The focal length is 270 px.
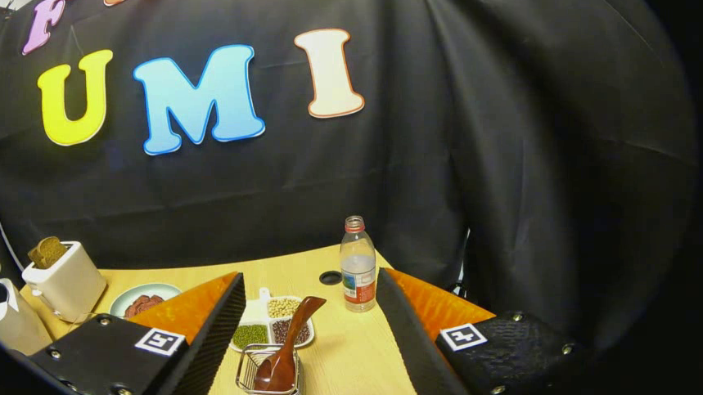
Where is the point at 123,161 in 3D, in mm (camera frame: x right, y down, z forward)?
(-622, -91, 519)

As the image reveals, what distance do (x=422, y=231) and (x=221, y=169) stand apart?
0.62 meters

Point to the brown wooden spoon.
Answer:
(289, 352)

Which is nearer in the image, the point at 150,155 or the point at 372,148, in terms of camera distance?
the point at 150,155

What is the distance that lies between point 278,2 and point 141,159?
672 mm

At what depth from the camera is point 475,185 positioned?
26.41 inches

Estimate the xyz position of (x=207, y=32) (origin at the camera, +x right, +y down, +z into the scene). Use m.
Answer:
(-0.389, -0.520, 0.516)

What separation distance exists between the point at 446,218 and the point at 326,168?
1.304ft

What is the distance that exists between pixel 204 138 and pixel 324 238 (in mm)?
476

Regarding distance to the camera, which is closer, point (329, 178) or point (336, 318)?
point (336, 318)

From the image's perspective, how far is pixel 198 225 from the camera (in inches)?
25.51

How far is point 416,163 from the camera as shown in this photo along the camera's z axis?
761mm

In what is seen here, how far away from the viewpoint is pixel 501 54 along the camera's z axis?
1.750 ft

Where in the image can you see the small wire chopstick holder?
(272,380)

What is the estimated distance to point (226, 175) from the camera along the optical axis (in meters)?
0.64

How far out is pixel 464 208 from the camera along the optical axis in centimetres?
74.4

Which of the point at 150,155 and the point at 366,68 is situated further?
the point at 366,68

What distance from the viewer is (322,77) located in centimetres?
66.2

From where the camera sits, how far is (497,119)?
1.937ft
